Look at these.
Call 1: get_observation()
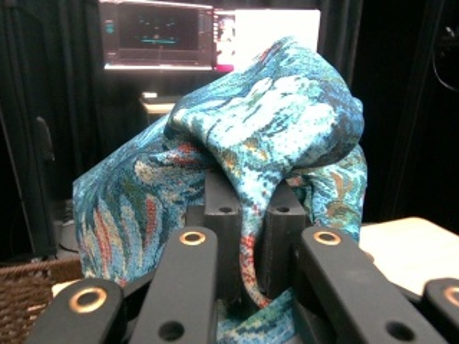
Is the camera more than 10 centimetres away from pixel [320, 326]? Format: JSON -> {"estimate": false}
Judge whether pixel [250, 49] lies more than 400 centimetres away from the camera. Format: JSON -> {"estimate": false}
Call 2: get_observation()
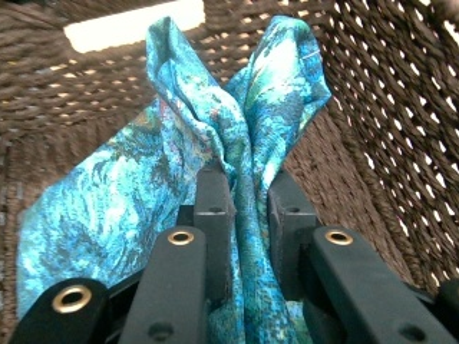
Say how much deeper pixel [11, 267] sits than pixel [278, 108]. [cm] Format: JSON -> {"estimate_cm": 8.8}
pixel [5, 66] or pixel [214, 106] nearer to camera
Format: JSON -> {"estimate": "pixel [214, 106]"}
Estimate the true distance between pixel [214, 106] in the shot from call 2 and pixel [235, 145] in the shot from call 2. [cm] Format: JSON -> {"estimate_cm": 1.7}
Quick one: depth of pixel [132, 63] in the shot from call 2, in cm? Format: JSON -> {"estimate_cm": 20.1}
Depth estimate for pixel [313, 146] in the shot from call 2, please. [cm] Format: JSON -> {"estimate_cm": 23.3}
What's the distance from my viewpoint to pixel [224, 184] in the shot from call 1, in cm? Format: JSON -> {"estimate_cm": 9.6}
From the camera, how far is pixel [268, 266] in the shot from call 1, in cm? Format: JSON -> {"estimate_cm": 8.4}
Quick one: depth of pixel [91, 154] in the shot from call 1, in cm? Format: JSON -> {"estimate_cm": 188.0}
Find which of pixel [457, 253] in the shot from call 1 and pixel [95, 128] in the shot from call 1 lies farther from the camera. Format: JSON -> {"estimate": "pixel [95, 128] in the shot from call 1"}
